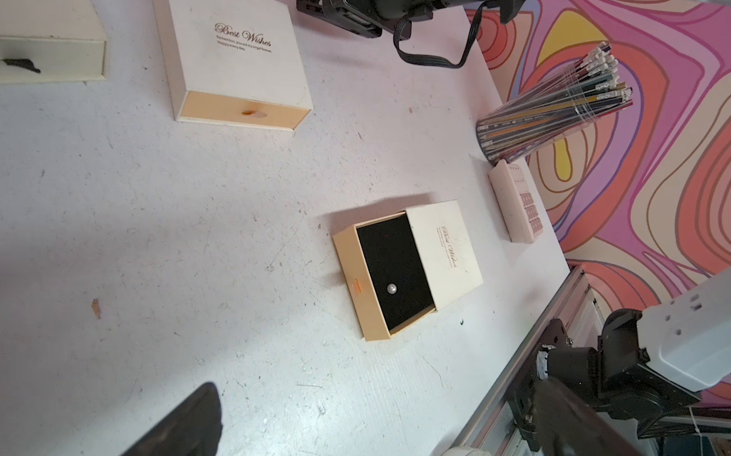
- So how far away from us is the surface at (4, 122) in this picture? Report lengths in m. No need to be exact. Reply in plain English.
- 0.17 metres from the camera.
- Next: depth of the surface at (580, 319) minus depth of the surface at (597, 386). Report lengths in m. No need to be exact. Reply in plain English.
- The surface at (580, 319) is 0.21 metres farther back.
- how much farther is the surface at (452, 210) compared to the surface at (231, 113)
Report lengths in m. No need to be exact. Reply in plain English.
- Close to 0.11 metres.
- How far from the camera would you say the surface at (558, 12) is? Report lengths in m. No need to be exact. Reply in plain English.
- Somewhere near 0.57 metres.
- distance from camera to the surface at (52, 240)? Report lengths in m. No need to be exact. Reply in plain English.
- About 0.16 metres from the camera.
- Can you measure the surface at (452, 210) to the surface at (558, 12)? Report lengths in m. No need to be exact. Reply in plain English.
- Looks like 0.50 metres.
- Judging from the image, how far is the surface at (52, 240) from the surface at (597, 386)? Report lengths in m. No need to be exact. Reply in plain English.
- Looks like 0.49 metres.
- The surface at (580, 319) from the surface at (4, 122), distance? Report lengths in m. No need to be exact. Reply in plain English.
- Somewhere around 0.73 metres.
